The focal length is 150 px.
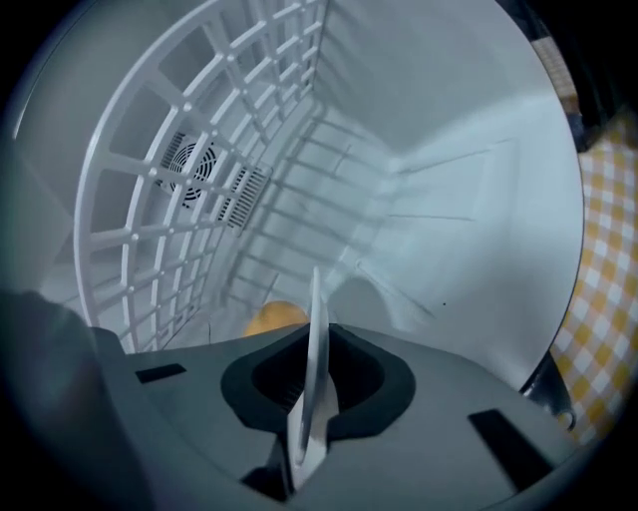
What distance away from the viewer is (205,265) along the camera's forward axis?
163 mm

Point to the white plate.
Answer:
(314,289)

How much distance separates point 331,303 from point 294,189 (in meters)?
0.162

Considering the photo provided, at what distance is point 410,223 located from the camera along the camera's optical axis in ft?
0.426

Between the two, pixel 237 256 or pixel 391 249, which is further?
pixel 237 256

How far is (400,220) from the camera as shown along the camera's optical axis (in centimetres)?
14.5

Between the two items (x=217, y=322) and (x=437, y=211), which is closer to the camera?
(x=437, y=211)

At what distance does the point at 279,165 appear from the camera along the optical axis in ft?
0.598

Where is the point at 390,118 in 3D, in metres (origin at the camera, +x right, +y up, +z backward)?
(0.085, 0.163, -0.137)

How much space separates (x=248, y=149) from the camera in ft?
0.400

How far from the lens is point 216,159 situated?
0.160 m

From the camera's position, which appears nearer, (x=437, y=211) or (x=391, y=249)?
(x=437, y=211)

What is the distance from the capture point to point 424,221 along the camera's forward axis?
114 millimetres

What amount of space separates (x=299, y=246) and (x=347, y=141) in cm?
16.4

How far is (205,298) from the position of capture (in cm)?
20.0

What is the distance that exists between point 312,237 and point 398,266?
122 millimetres

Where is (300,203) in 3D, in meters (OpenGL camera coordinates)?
(-0.027, 0.066, -0.197)

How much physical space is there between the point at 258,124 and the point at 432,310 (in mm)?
199

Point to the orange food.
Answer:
(271, 319)
